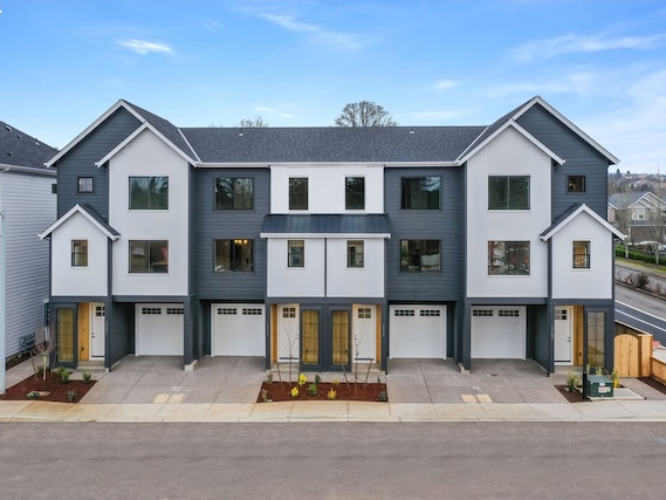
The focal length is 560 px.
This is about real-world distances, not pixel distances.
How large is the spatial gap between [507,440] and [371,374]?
7.62 m

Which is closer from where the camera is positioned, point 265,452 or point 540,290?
point 265,452

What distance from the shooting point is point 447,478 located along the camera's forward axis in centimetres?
1339

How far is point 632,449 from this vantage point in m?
15.3

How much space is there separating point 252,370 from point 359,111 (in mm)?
34215

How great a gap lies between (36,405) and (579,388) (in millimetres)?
19052

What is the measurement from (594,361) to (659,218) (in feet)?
177

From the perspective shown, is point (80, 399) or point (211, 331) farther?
point (211, 331)

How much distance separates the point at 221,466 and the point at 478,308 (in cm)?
1437

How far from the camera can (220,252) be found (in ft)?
78.8

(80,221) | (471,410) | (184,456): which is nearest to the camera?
(184,456)

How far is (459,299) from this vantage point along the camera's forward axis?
23629 millimetres

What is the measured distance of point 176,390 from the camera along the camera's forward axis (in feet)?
67.5

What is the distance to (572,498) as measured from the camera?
41.0 ft

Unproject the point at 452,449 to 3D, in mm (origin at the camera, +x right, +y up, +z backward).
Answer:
(3220, -5372, -15248)

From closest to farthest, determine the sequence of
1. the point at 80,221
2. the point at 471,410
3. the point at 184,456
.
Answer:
the point at 184,456 → the point at 471,410 → the point at 80,221

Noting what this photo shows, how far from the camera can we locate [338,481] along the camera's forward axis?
13.2 metres

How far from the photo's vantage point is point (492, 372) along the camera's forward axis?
22869 mm

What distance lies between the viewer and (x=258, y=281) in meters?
24.0

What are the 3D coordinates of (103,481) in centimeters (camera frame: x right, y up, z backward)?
(-537, -542, -1307)

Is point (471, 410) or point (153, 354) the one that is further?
point (153, 354)

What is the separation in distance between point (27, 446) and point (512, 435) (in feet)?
44.6

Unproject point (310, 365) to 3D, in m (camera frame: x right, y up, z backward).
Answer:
(-0.91, -4.72, -22.93)
